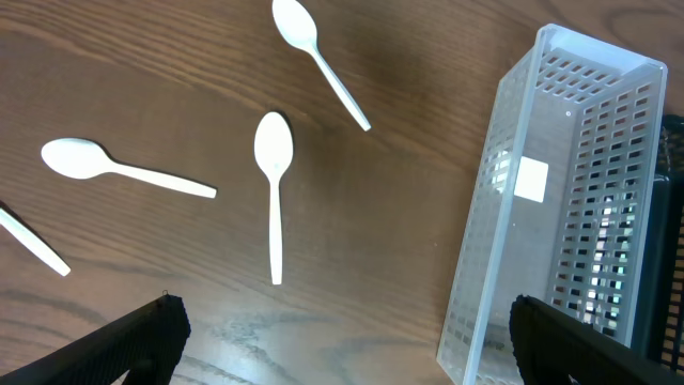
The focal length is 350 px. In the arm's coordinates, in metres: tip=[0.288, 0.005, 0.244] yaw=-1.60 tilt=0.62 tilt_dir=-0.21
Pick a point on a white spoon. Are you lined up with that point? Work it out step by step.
White spoon: at (274, 150)
Going straight down, the gripper lands at: (308, 265)
Offset right in the image ≈ -0.038 m
Offset up in the image ≈ 0.114 m
Image right, in the arm's axes = (cos(yaw), sin(yaw)) = (cos(-1.60), sin(-1.60)) = (-0.029, -1.000)
Image up, in the arm's axes = (-sin(yaw), cos(yaw)) = (1.000, -0.029)
Move = offset right × image right + offset up × image up = -0.038 × (-0.029, -1.000) + 0.114 × (1.000, -0.029) = (0.115, 0.035) m
Target = tip + move = (0.288, 0.005) + (0.115, 0.035) = (0.403, 0.040) m
Length of the move = √(0.115² + 0.035²) = 0.120 m
Lined up (within 0.02 m)? 0.120 ≥ 0.02, so no
